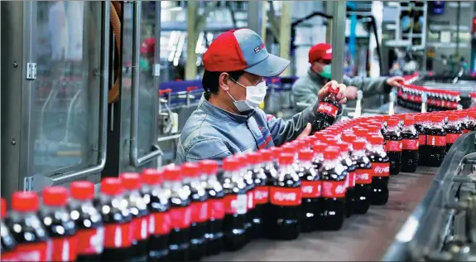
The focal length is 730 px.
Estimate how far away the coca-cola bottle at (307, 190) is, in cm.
232.6
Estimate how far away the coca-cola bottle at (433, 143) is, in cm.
366.8
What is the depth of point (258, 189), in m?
2.23
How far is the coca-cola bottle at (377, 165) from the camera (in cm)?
277.9
